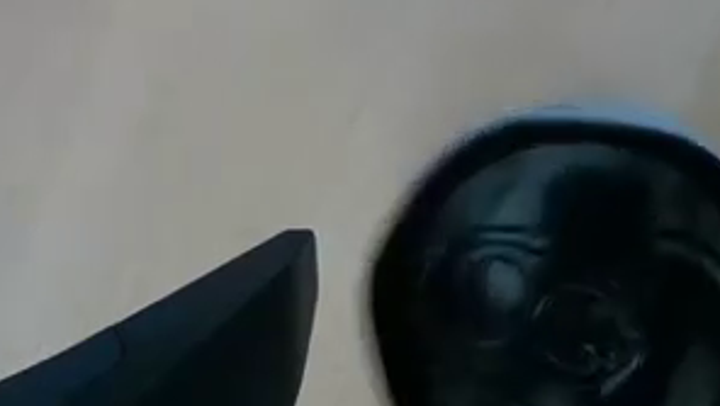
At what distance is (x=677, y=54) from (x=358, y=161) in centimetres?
10.5

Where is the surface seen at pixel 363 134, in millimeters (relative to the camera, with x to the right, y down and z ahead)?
(2, -22, 254)

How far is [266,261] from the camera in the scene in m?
0.097

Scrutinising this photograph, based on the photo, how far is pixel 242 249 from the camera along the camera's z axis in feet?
0.879

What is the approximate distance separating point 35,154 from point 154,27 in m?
0.060

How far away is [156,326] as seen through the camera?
0.080 meters

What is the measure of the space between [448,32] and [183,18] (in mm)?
88

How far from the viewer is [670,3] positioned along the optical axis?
22.5cm

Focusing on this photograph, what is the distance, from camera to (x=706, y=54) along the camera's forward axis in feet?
0.737

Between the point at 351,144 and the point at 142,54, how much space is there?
0.076 meters

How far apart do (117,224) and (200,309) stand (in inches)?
8.03

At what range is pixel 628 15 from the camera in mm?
229

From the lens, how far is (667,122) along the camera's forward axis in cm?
23.0

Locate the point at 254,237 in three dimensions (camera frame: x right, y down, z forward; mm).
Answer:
(-33, 10, 266)

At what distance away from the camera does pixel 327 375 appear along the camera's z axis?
266 millimetres

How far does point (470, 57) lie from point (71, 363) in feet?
0.617

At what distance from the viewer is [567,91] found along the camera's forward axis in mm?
236

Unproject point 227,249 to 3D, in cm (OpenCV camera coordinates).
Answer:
(-4.2, 1.4, 26.9)
